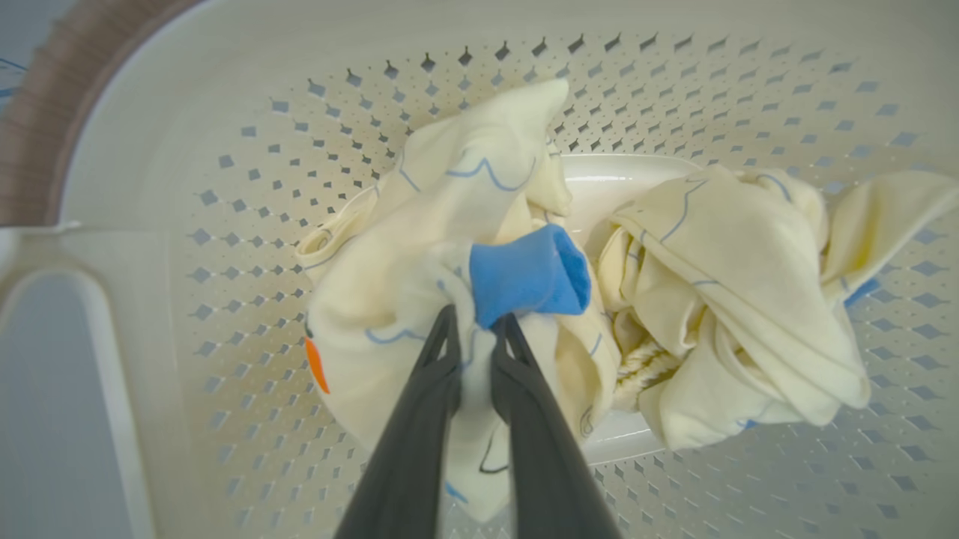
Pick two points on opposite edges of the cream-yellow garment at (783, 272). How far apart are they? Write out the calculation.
Actual size ≈ 9.6 cm
Endpoints: (770, 170), (803, 420)
Apparent size = √((803 − 770)² + (420 − 170)²) = 252 px
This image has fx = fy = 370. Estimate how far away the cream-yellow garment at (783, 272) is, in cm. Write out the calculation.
Distance from the camera = focal length × actual size / apparent size = 370 × 9.6 / 252 = 14.1 cm
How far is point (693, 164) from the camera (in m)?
0.170
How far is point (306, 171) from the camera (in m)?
0.133
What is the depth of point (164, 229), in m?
0.107
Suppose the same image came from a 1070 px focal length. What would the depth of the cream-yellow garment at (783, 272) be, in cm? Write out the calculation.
Distance from the camera = focal length × actual size / apparent size = 1070 × 9.6 / 252 = 40.8 cm
